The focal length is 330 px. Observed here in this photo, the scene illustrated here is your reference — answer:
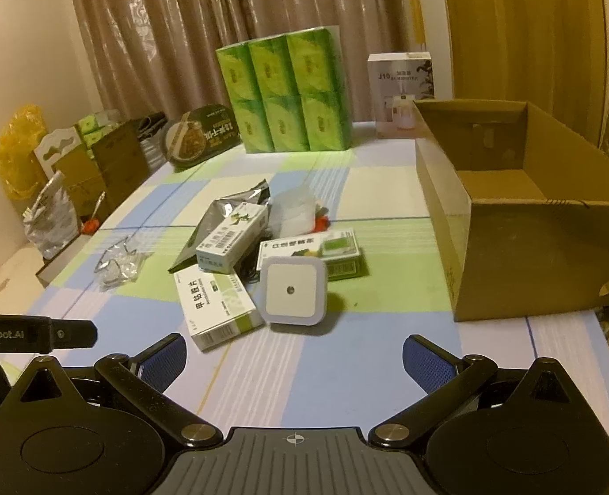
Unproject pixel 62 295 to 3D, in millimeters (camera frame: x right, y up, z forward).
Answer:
(-379, -72, 414)

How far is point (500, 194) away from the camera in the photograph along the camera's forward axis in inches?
16.96

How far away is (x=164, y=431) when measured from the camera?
55mm

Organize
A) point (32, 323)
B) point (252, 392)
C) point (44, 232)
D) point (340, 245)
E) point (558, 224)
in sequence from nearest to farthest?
1. point (32, 323)
2. point (558, 224)
3. point (252, 392)
4. point (340, 245)
5. point (44, 232)

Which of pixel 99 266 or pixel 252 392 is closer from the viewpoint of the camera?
pixel 252 392

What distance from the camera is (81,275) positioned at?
0.450 m

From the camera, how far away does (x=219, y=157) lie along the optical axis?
0.740 m

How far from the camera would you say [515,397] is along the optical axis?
6.0cm

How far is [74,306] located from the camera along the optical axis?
386 millimetres

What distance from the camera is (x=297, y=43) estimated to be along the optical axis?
1.716 feet

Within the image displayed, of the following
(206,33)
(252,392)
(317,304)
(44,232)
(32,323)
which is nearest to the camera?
(32,323)

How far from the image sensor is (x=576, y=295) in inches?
9.14

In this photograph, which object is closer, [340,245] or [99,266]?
[340,245]

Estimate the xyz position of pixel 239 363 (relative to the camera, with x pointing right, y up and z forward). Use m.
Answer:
(-0.058, -0.105, 0.282)

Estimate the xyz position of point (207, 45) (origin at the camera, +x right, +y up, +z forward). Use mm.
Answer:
(-460, 981, 1335)

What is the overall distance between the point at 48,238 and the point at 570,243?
1406mm

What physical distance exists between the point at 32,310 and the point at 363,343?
0.503 m

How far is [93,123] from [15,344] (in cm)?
152.5

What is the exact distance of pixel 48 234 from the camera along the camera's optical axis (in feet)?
3.213

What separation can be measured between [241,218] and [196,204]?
203 millimetres

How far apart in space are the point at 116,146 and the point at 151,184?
0.739 metres

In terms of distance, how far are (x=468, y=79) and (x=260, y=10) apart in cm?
108.3

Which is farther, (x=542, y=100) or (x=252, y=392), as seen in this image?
(x=542, y=100)
